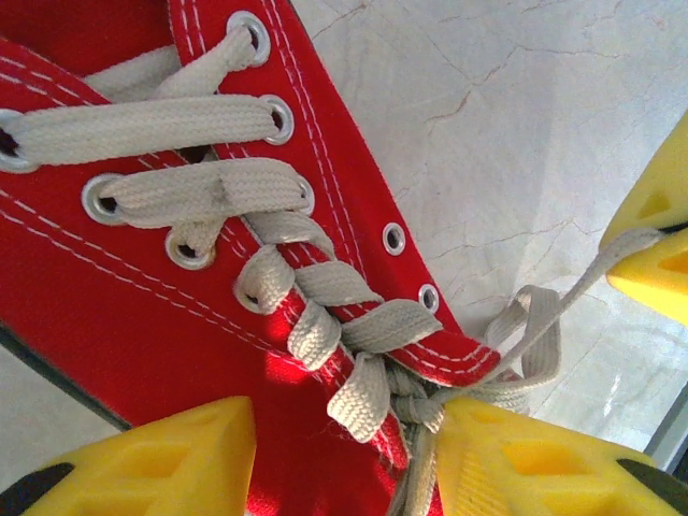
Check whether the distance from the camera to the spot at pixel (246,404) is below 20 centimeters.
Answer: yes
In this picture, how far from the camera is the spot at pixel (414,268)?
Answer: It's about 10.8 centimeters away.
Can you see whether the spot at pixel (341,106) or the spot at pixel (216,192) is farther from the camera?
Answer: That's the spot at pixel (341,106).
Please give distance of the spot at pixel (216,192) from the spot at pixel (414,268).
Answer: Around 5.6 centimeters.
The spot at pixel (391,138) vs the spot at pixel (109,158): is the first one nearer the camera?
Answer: no
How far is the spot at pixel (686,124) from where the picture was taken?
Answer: 8.4 centimeters or so.
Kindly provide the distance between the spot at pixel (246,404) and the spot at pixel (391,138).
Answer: Estimated: 10.3 centimeters.
